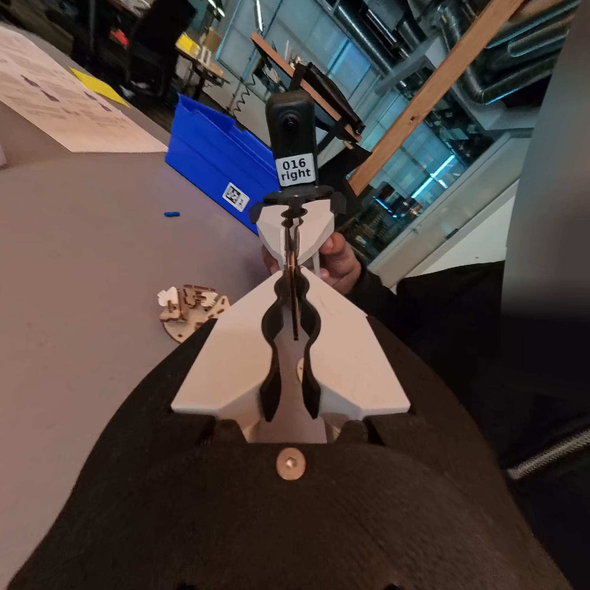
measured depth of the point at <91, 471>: 2.1 inches
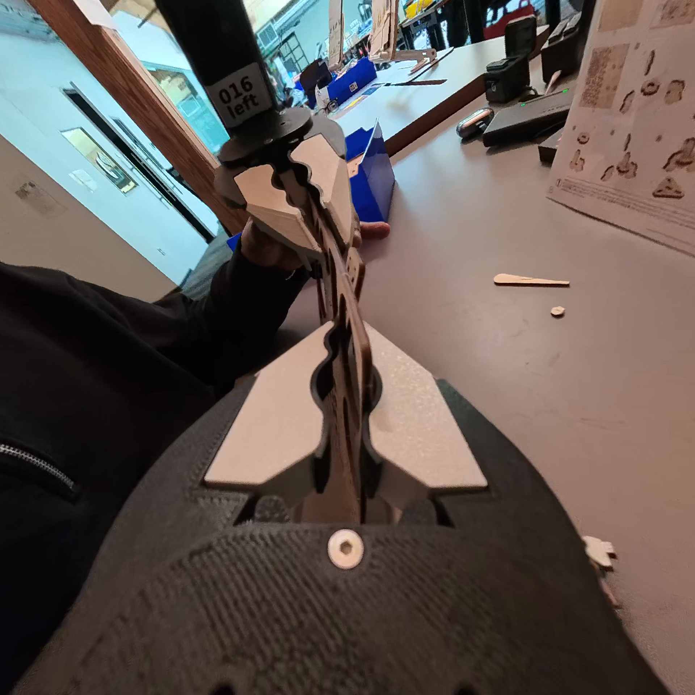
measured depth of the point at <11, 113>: 116.4 inches
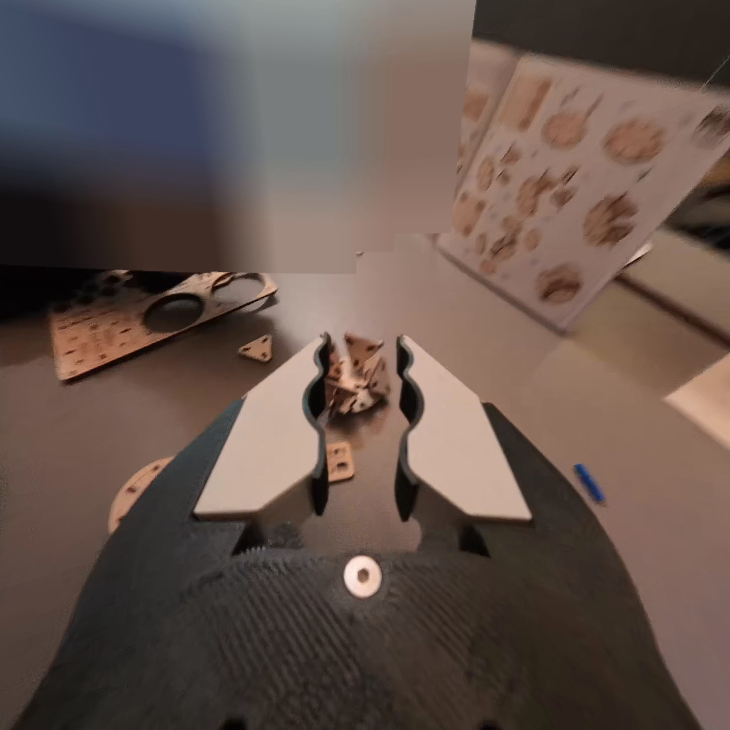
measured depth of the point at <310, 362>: 4.3 inches
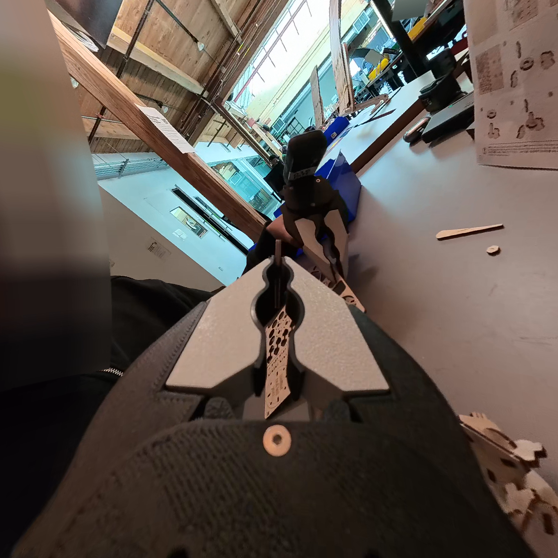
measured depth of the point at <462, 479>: 1.9 inches
